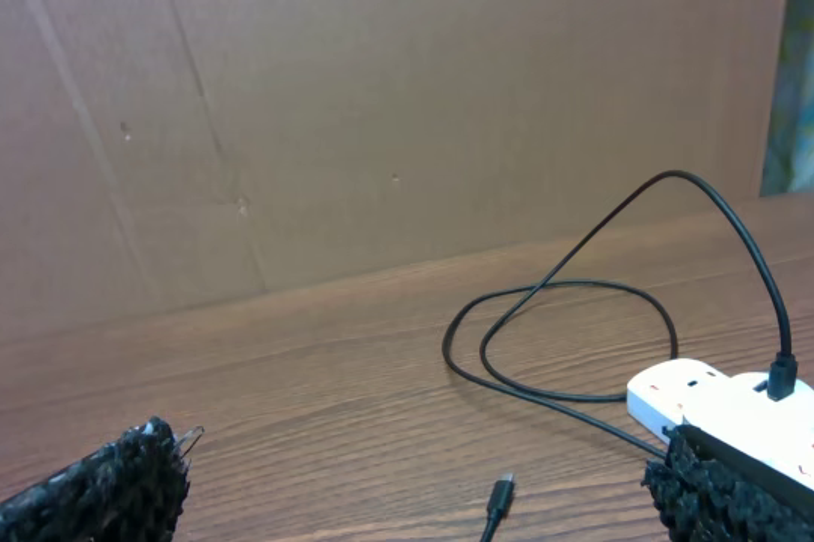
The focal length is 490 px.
[INFO] the socket at (721, 398) range from camera: 0.268m.
[INFO] left/right shift for the socket at (721, 398): 0.160m right.
